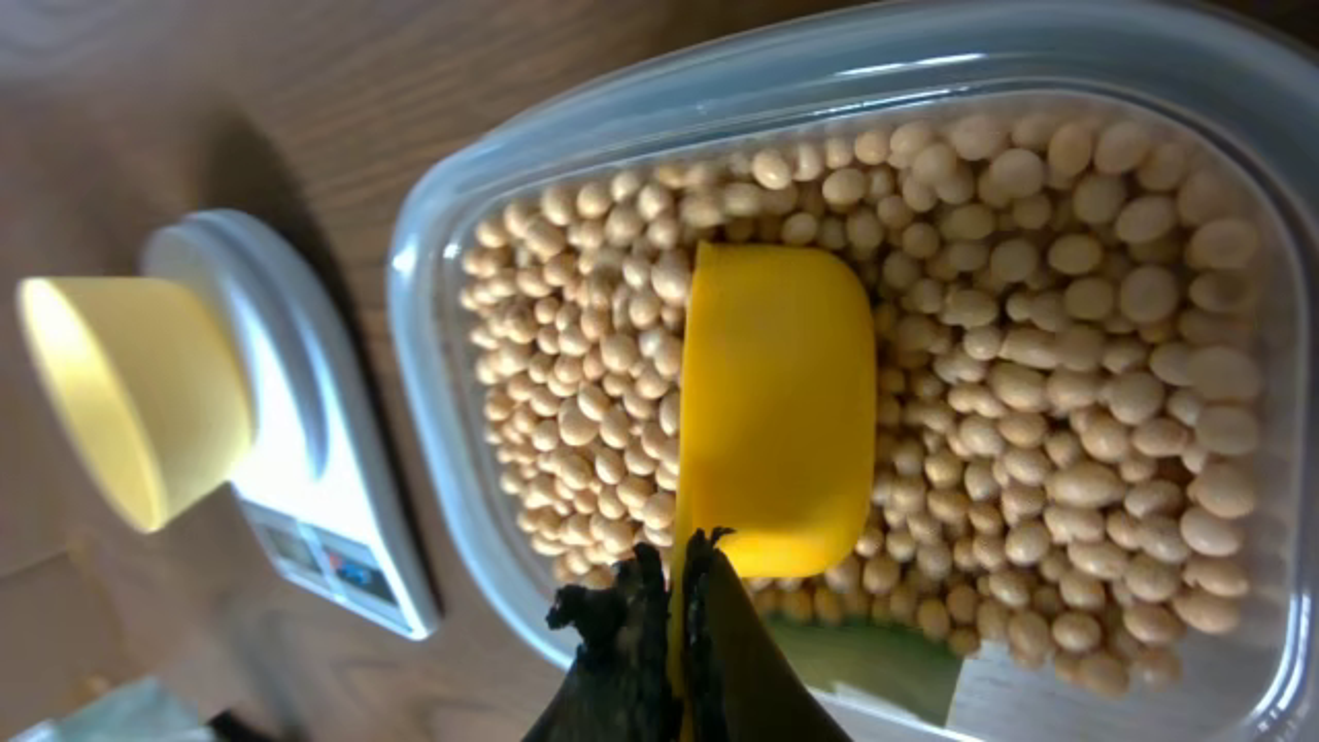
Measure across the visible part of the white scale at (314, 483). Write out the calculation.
Physical span ≈ 22.0 cm
Opposite edges: (207, 212), (378, 623)
Span in the image = √((378 − 207)² + (623 − 212)²) = 445 px
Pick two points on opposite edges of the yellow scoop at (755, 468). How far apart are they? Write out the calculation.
Physical span ≈ 3.2 cm
Opposite edges: (681, 465), (871, 475)
Span in the image = √((871 − 681)² + (475 − 465)²) = 190 px
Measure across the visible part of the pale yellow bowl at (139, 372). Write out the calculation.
Physical span ≈ 10.0 cm
Opposite edges: (94, 278), (203, 495)
Span in the image = √((203 − 94)² + (495 − 278)²) = 243 px
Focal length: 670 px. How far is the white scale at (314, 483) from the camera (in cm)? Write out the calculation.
Distance = focal length × physical span / span in the image = 670 × 22.0 / 445 = 33.1 cm
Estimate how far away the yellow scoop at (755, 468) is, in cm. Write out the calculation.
Distance = focal length × physical span / span in the image = 670 × 3.2 / 190 = 11.3 cm
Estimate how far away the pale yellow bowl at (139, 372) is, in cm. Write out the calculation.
Distance = focal length × physical span / span in the image = 670 × 10.0 / 243 = 27.6 cm
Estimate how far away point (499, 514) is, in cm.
16.3
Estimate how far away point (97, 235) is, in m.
0.459
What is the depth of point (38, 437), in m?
0.802
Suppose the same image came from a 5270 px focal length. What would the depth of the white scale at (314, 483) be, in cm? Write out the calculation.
Distance = focal length × physical span / span in the image = 5270 × 22.0 / 445 = 260.5 cm
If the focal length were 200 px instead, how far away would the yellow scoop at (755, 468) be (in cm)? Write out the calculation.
Distance = focal length × physical span / span in the image = 200 × 3.2 / 190 = 3.4 cm
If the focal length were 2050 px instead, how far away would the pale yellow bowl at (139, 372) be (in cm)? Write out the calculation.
Distance = focal length × physical span / span in the image = 2050 × 10.0 / 243 = 84.4 cm
